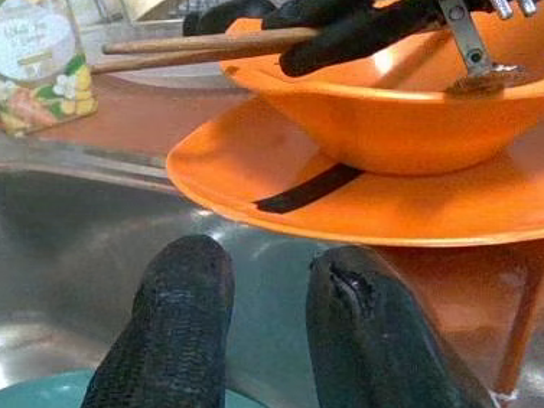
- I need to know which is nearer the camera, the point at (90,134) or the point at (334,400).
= point at (334,400)
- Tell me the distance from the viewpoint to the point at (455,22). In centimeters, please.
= 21.8
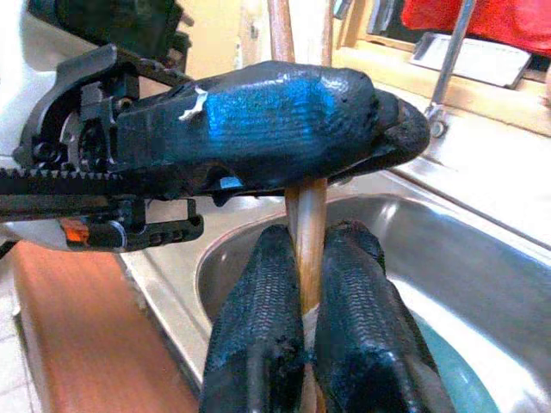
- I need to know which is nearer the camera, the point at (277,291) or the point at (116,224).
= point at (277,291)
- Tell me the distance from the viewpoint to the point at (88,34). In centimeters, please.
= 11.8
